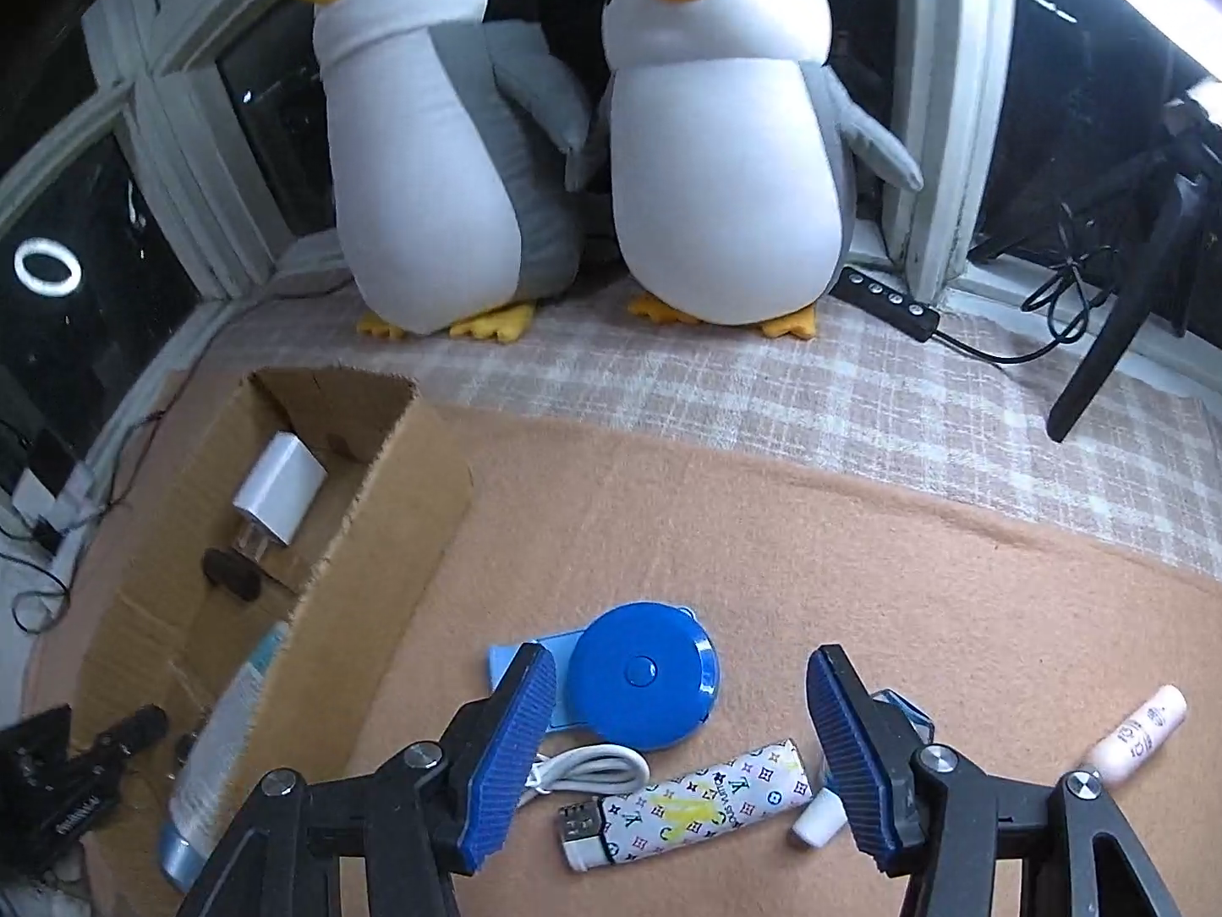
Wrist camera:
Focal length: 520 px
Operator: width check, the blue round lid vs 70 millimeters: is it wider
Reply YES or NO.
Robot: NO
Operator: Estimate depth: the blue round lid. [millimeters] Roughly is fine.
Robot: About 163 millimeters
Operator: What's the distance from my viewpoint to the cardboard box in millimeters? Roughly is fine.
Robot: About 155 millimeters
